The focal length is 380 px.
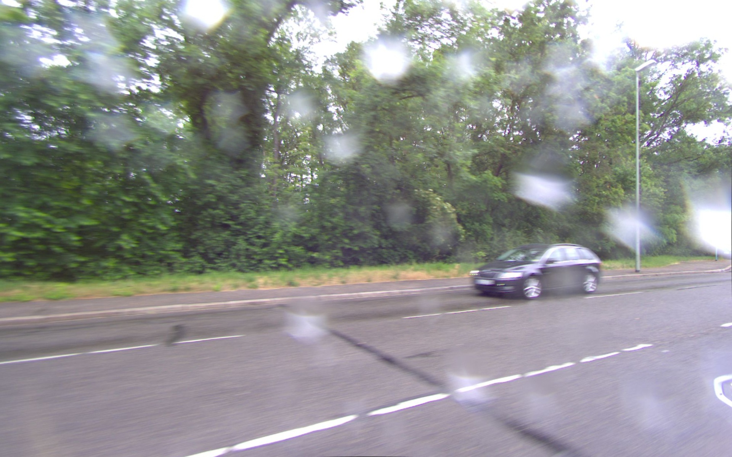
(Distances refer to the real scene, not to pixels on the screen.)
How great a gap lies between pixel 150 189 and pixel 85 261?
288 cm

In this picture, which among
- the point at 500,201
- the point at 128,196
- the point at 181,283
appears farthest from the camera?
the point at 500,201

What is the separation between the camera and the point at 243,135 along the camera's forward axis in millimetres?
13489

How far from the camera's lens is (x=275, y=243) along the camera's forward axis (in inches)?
532

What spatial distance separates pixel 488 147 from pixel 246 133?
12.5m

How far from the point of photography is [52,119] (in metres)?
9.30

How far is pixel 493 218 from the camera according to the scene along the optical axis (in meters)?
20.5

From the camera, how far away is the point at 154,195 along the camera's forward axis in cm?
1164

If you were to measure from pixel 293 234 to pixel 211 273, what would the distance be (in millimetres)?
4345

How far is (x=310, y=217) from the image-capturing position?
1469cm

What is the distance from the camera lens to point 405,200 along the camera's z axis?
54.7 feet

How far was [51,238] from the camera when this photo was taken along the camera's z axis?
36.3 feet

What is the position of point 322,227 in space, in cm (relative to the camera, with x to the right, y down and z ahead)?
(-179, -13, 1453)

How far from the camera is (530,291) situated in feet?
32.6

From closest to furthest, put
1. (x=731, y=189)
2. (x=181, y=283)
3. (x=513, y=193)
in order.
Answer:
(x=181, y=283), (x=513, y=193), (x=731, y=189)

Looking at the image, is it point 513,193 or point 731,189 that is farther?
point 731,189

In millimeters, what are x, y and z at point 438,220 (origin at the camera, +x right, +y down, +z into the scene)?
(3228, -488, 17467)

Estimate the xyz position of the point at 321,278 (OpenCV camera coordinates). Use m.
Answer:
(-1.40, 1.36, 11.13)

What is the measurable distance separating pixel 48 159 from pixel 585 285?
1520 cm

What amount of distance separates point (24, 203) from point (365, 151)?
9.18 m

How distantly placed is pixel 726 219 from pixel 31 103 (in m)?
56.1

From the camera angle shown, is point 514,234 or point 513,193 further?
point 513,193

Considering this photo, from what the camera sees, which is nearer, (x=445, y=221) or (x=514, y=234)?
(x=445, y=221)
